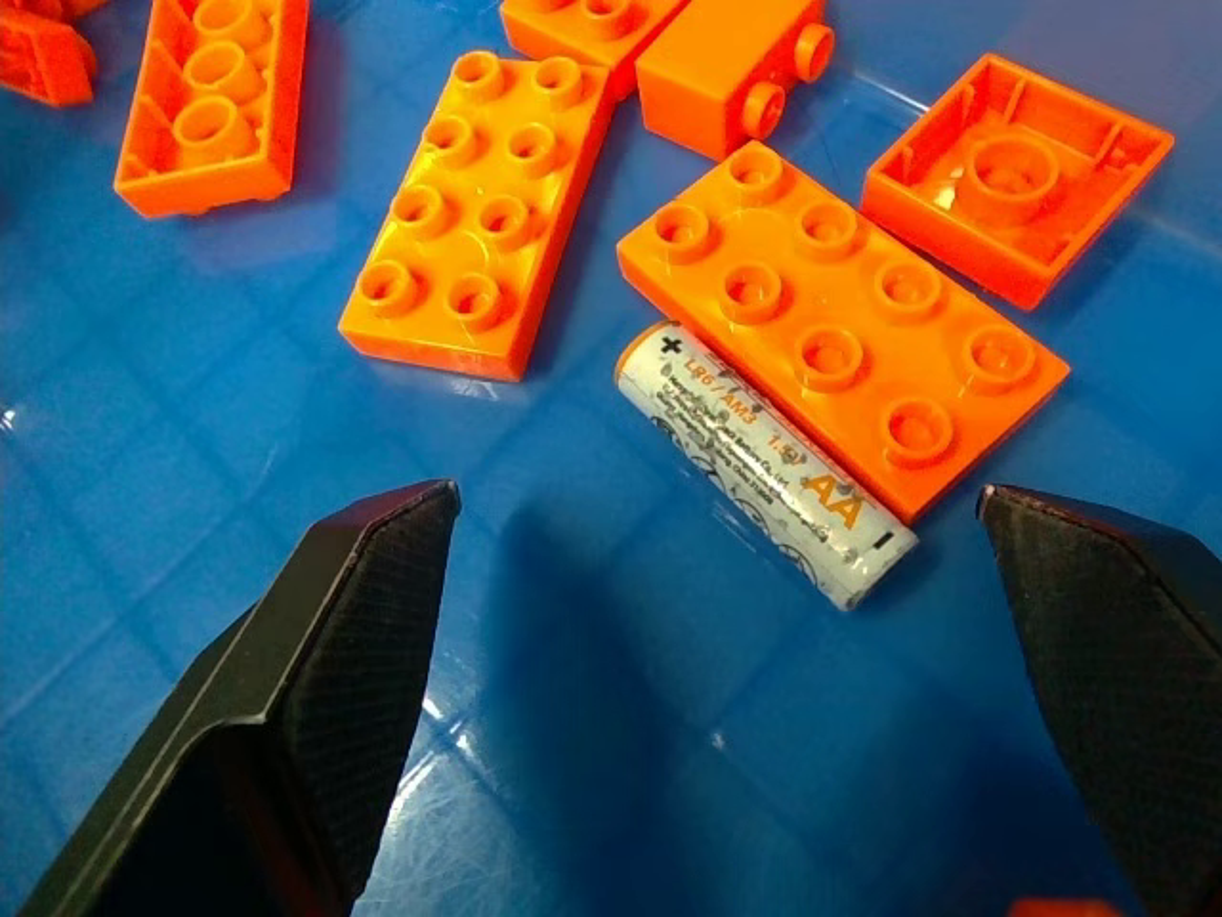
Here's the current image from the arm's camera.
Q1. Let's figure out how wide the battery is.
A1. 1.3 centimetres, roughly.

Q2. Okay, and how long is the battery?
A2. I'd guess 4.7 centimetres.

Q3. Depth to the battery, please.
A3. That's 10.2 centimetres.

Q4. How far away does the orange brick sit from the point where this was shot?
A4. 10.9 centimetres, roughly.

